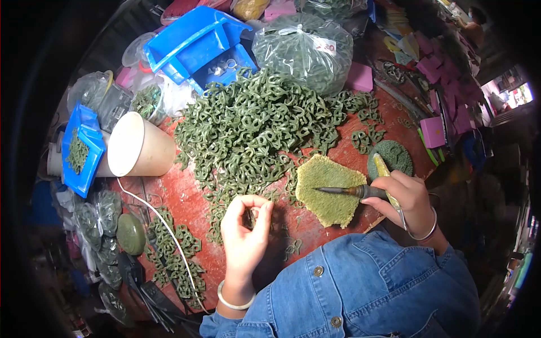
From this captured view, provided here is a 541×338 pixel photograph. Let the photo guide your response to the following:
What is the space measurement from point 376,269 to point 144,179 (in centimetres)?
49.4

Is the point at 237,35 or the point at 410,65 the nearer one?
the point at 237,35

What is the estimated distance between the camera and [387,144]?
287 millimetres

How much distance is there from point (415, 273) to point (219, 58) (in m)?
0.538

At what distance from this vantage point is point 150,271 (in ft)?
1.001

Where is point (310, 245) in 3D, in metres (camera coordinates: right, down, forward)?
(0.059, 0.126, 0.300)

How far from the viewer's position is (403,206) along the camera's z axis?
199 mm

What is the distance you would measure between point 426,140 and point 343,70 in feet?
0.815

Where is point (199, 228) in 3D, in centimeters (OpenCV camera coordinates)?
(-15.9, 10.4, 31.0)

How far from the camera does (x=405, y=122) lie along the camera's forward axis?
30.6cm

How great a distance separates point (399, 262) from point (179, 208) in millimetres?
398

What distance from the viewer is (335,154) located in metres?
0.312

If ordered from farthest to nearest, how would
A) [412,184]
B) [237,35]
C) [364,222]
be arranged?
[364,222] > [237,35] > [412,184]

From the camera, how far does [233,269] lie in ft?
0.720

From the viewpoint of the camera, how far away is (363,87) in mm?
305

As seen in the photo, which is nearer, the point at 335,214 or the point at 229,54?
the point at 335,214

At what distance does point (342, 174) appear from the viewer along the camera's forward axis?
267 mm

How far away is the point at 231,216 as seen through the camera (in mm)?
229

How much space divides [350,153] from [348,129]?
50mm

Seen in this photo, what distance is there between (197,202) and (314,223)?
22.9cm

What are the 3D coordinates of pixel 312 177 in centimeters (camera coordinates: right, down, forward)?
(5.3, 0.0, 26.9)

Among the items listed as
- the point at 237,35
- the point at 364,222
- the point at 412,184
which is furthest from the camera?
the point at 364,222

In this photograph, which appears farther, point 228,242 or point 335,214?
point 335,214
